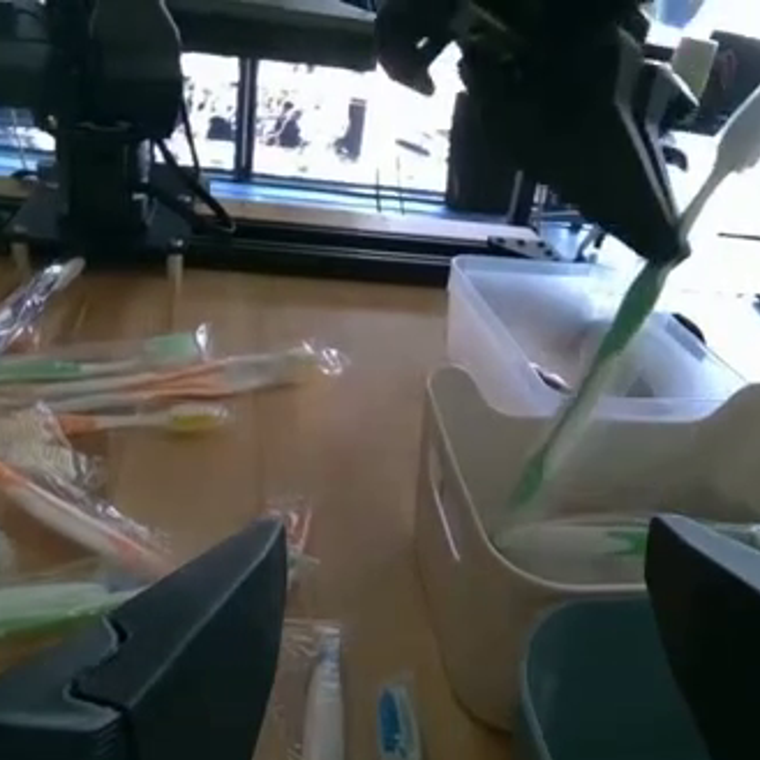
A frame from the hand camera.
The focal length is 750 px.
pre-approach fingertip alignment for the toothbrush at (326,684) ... 2 inches left; 5 inches down
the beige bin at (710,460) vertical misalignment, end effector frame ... 4 inches down
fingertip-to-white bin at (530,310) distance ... 17 inches
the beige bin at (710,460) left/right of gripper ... Right
